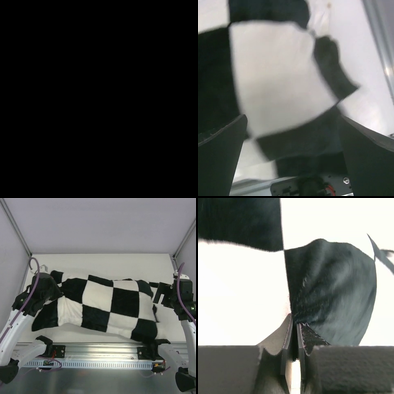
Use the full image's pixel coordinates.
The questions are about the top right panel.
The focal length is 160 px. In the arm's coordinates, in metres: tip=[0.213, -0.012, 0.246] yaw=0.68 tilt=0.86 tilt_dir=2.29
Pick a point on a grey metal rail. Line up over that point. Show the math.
Grey metal rail: pixel (389, 69)
Going straight down, the gripper lands at: (294, 103)
Offset right in the image ≈ 0.247 m
Offset up in the image ≈ 0.089 m
Image right, in the arm's axes = (cos(yaw), sin(yaw)) = (cos(0.68), sin(0.68)) = (0.778, 0.629)
Image up, in the arm's axes = (-sin(yaw), cos(yaw)) = (-0.629, 0.778)
Move = offset right * image right + offset up * image up = 0.247 * (0.778, 0.629) + 0.089 * (-0.629, 0.778) = (0.136, 0.225) m
Goal = tip + move = (0.213, -0.012) + (0.136, 0.225) = (0.349, 0.213) m
Length of the move = sqrt(0.136^2 + 0.225^2) = 0.263 m
Lined up already (within 0.02 m)? 0.263 >= 0.02, so no
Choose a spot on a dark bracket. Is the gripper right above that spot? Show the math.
Dark bracket: pixel (312, 188)
Going straight down, the gripper lands at: (294, 103)
Offset right in the image ≈ 0.036 m
Offset up in the image ≈ -0.160 m
Image right, in the arm's axes = (cos(yaw), sin(yaw)) = (cos(0.68), sin(0.68)) = (0.778, 0.629)
Image up, in the arm's axes = (-sin(yaw), cos(yaw)) = (-0.629, 0.778)
Move = offset right * image right + offset up * image up = 0.036 * (0.778, 0.629) + (-0.160) * (-0.629, 0.778) = (0.129, -0.102) m
Goal = tip + move = (0.213, -0.012) + (0.129, -0.102) = (0.342, -0.114) m
Length of the move = sqrt(0.129^2 + (-0.102)^2) = 0.164 m
Lined up (within 0.02 m)? 0.164 >= 0.02, so no
